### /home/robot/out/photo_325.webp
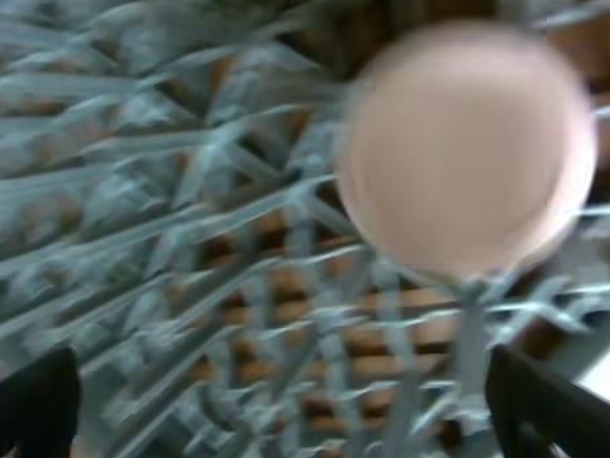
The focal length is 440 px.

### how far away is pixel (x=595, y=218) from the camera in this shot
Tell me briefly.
I'd say 0.172 metres.

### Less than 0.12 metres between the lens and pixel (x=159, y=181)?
No

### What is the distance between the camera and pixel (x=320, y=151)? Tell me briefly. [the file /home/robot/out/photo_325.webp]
Its depth is about 0.202 metres.

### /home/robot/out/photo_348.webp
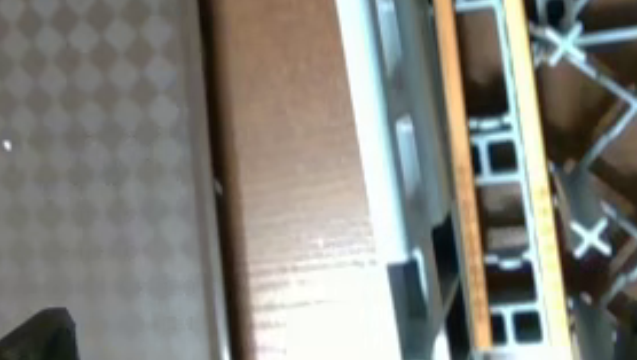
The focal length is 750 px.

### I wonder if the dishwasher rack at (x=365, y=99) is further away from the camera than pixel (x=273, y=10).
No

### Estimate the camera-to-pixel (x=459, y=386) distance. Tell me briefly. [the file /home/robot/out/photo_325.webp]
Depth: 0.203 metres.

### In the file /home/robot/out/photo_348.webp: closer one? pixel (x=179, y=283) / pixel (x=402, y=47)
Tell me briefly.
Going with pixel (x=402, y=47).

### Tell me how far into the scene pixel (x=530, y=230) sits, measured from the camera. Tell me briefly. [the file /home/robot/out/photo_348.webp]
The depth is 0.281 metres.

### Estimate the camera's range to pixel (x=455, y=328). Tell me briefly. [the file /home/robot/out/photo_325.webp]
0.202 metres from the camera.

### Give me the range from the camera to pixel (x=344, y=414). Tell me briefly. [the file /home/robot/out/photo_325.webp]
About 0.241 metres.

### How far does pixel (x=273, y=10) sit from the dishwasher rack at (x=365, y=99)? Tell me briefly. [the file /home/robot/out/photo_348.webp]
About 0.121 metres, straight-line.

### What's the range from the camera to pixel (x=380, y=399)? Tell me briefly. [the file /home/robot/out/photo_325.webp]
0.229 metres.

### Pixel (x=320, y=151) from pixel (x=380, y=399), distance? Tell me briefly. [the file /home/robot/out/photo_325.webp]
Close to 0.132 metres.

